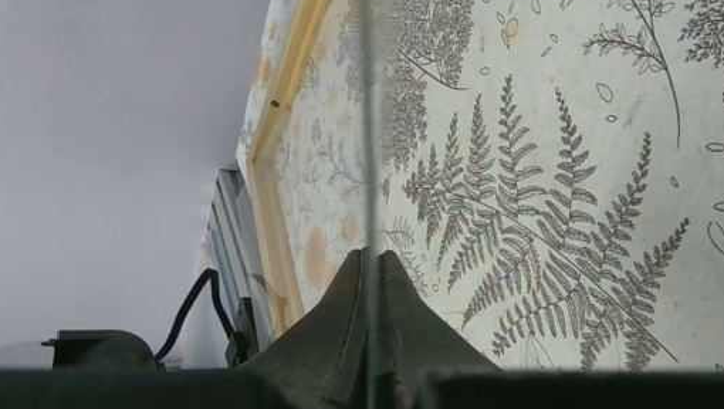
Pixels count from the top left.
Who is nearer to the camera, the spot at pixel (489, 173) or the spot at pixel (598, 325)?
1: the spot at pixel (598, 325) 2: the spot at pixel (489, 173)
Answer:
1: the spot at pixel (598, 325)
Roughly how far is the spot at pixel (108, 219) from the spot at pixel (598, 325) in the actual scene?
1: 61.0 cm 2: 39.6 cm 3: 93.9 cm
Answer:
1: 61.0 cm
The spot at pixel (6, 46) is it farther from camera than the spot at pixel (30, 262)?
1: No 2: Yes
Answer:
1: No
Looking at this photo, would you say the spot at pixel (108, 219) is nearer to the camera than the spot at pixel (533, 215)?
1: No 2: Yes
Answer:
1: No
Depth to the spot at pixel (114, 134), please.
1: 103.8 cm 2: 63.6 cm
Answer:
2: 63.6 cm
